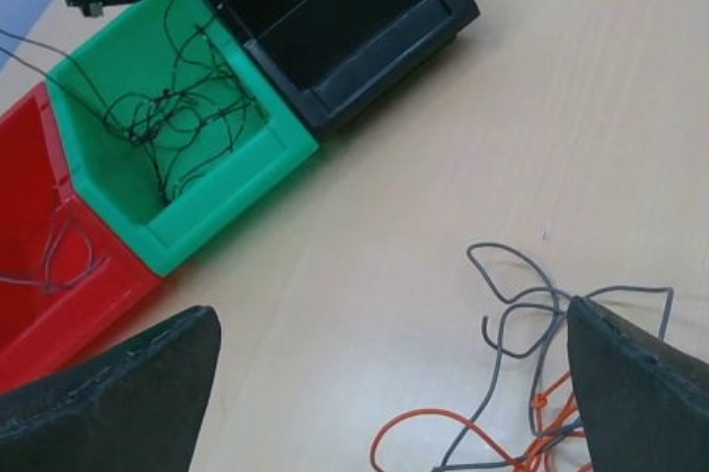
Input: If the robot picked up the red bin at pixel (x=24, y=278) and carried it over to the green plastic bin at pixel (x=218, y=177), would it move up or down in the image?
Output: up
Input: If the gripper stays put, must the red bin at pixel (x=24, y=278) move to the right to align with it?
Output: yes
Input: Which way must the green plastic bin at pixel (x=218, y=177) move, left or right in the image, to line up with the gripper?
Output: right
